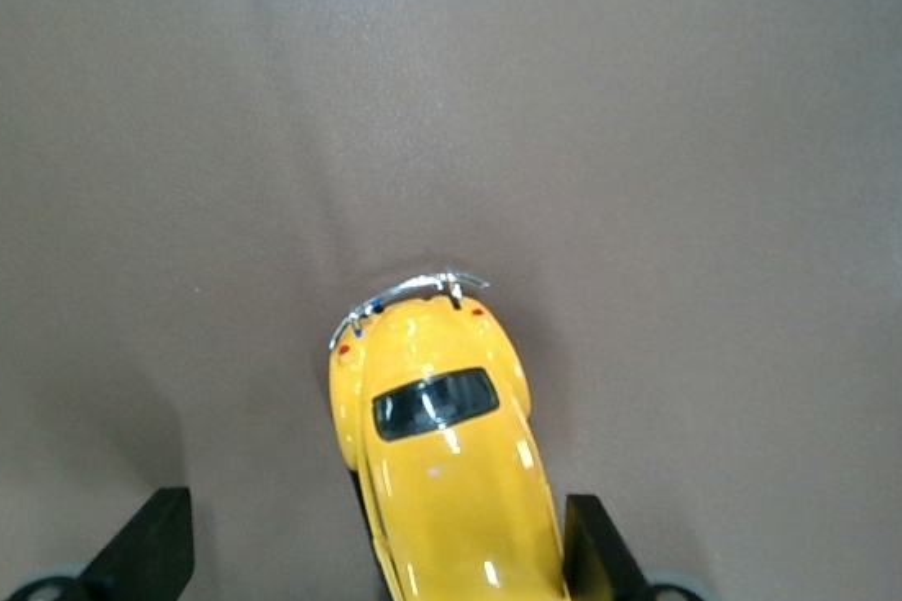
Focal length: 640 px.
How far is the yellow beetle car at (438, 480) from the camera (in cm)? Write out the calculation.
Actual size: about 4.1 cm
Opposite edges: (361, 497), (540, 458)
Size in pixels = sqrt((540 - 361)^2 + (497 - 458)^2) = 183 px
Depth = focal length * actual size / size in pixels = 640 * 4.1 / 183 = 14.3 cm
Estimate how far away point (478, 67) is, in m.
0.164
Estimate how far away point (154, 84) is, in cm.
15.7
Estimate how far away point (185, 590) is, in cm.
16.2
